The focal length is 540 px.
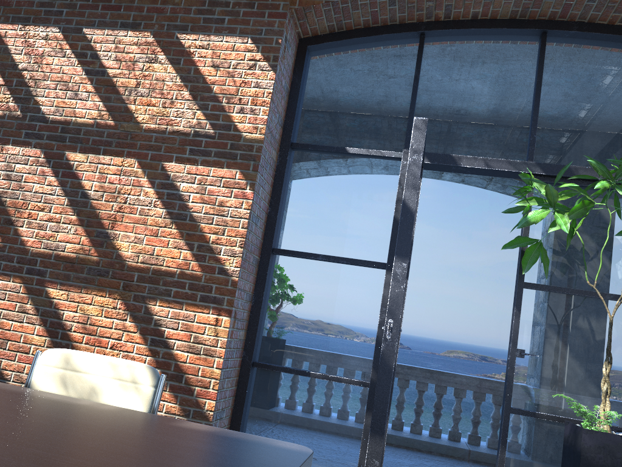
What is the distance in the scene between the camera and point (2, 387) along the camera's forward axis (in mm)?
1716

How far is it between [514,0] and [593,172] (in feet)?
4.27

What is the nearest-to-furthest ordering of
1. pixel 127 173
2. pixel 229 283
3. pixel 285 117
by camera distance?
1. pixel 229 283
2. pixel 127 173
3. pixel 285 117

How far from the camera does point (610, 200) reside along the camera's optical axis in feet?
12.0

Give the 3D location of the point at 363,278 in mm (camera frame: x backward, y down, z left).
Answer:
(-3851, 170, -376)

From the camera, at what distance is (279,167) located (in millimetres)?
4022

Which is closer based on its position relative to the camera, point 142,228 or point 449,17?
point 142,228

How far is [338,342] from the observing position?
3.80 meters

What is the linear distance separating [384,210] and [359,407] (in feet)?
4.61

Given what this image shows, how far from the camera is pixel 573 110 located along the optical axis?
3.80 m

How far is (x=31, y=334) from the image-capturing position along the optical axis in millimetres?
3703

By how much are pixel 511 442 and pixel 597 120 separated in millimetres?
2286

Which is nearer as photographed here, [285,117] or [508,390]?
[508,390]

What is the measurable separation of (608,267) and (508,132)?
3.75 ft

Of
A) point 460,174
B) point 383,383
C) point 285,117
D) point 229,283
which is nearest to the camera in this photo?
point 383,383

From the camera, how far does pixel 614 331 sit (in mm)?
3509

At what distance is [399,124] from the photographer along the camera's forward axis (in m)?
4.00

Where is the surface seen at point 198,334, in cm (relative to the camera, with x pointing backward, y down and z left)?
(-350, 52, 73)

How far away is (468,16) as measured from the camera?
12.9 ft

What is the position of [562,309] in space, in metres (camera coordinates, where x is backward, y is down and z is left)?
(-3.59, 0.36, -1.68)

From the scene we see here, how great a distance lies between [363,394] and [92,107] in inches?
112

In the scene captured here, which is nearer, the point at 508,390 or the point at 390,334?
the point at 390,334

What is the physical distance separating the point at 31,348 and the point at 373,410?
239 centimetres
